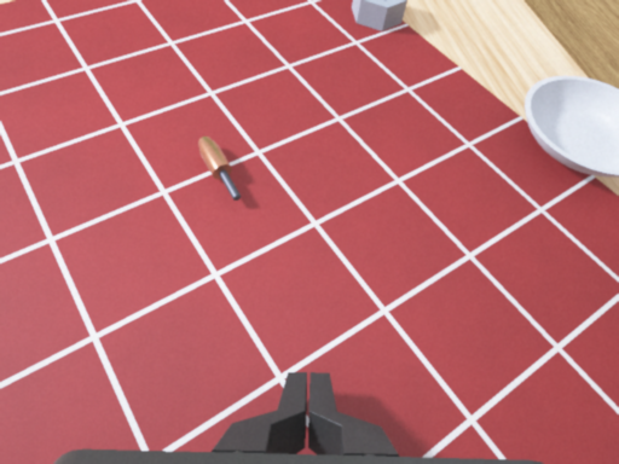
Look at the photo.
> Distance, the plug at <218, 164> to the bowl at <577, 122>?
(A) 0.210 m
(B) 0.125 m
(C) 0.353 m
(A) 0.210 m
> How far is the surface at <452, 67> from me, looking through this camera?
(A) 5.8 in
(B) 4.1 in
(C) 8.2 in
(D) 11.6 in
(D) 11.6 in
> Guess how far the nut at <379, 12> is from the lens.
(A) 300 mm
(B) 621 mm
(A) 300 mm
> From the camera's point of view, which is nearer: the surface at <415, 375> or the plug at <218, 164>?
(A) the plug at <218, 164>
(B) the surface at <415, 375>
(B) the surface at <415, 375>
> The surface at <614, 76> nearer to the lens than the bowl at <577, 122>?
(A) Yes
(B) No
(B) No
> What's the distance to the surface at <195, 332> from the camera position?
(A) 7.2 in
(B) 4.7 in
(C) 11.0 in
(A) 7.2 in
